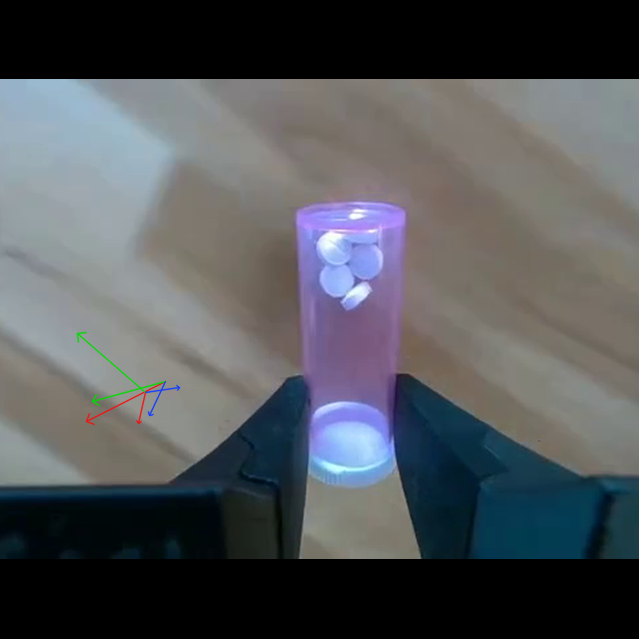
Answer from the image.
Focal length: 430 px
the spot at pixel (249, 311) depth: 4.9 inches
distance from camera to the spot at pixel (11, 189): 4.8 inches
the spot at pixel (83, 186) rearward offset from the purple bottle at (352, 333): 0.8 inches
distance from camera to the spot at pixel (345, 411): 3.9 inches
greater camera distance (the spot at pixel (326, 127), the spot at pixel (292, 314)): the spot at pixel (292, 314)
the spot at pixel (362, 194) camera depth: 4.1 inches
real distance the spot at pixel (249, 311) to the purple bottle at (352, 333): 1.5 inches
